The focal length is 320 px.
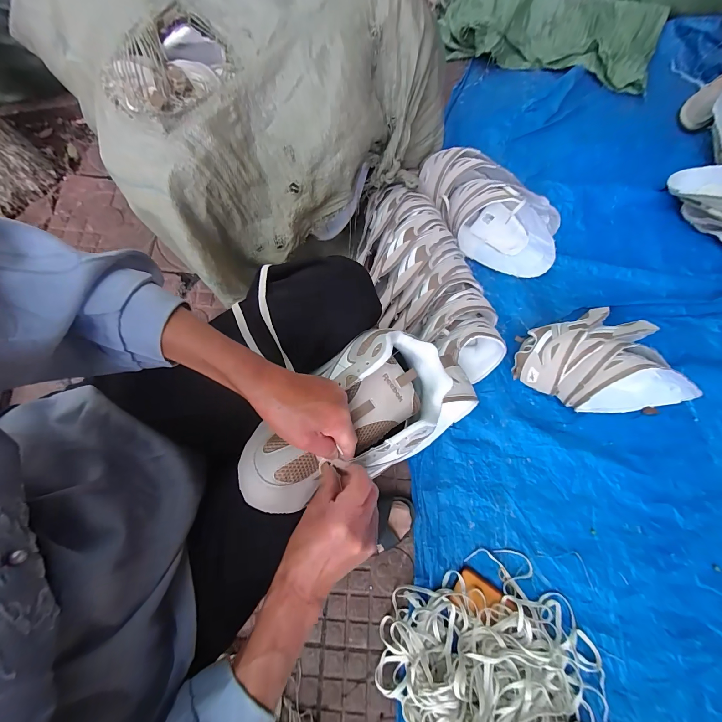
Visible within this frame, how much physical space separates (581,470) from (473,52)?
1.28 m

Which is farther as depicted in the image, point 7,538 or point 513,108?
point 513,108

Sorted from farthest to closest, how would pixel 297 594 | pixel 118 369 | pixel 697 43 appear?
pixel 697 43, pixel 118 369, pixel 297 594

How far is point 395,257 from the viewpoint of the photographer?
2.214ft

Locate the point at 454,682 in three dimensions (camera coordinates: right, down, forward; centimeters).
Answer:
(14.1, 48.4, 48.7)

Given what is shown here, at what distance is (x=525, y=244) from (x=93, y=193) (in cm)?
111.4

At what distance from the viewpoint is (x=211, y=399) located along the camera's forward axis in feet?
1.43

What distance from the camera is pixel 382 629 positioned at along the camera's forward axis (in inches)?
22.70

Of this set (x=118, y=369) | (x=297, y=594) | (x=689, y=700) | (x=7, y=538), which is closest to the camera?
(x=7, y=538)

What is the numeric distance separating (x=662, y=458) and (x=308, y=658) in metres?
0.78

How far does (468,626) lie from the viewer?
55.2 centimetres

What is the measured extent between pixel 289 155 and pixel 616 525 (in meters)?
0.91

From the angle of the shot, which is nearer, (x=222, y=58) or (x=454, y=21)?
(x=222, y=58)

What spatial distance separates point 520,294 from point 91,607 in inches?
34.17

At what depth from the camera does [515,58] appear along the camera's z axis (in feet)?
3.42

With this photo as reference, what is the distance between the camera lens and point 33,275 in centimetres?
22.4

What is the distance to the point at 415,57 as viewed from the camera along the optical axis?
0.59 meters

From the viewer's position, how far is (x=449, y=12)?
114.5cm

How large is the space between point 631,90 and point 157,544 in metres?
1.54

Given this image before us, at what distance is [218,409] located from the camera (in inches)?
17.01

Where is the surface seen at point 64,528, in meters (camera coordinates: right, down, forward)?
(-0.231, 0.131, 0.252)

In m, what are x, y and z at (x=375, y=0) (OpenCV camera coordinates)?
(0.025, -0.609, 0.546)
